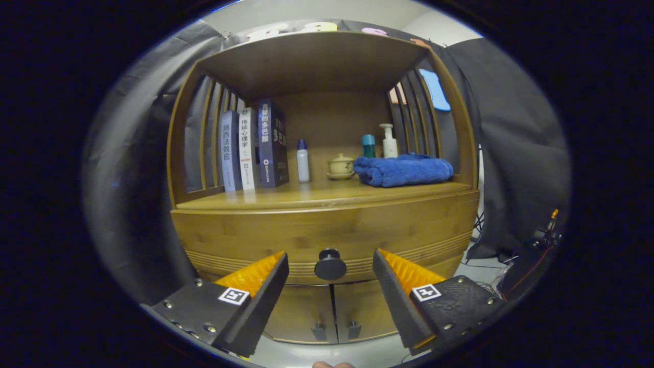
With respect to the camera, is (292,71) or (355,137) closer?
(292,71)

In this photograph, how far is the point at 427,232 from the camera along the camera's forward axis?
0.689ft

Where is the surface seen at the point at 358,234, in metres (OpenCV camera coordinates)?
(0.034, 0.063, 0.203)

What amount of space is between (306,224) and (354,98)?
55.1cm

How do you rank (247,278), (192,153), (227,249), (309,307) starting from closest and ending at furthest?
(247,278)
(227,249)
(309,307)
(192,153)

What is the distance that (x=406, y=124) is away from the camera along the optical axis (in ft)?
1.411

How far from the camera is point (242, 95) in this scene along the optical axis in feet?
1.402

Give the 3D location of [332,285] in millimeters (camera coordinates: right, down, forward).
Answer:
(2, 162, 212)

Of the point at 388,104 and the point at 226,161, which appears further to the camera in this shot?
the point at 388,104

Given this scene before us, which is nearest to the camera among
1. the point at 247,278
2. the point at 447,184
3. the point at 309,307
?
the point at 247,278

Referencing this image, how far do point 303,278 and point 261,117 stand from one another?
412 millimetres

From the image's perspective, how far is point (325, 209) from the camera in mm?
197

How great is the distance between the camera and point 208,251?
195mm

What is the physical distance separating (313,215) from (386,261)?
0.107m

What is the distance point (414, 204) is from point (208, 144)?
0.435 m

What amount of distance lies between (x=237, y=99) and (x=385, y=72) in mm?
480

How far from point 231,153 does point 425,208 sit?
43.4 cm

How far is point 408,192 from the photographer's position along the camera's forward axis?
0.224 m

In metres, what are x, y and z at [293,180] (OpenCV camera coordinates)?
(-0.125, -0.038, 0.541)

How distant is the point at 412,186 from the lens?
0.259 metres

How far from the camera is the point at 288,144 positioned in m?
0.538

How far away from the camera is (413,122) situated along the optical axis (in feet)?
1.282

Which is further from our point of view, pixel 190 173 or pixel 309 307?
pixel 190 173
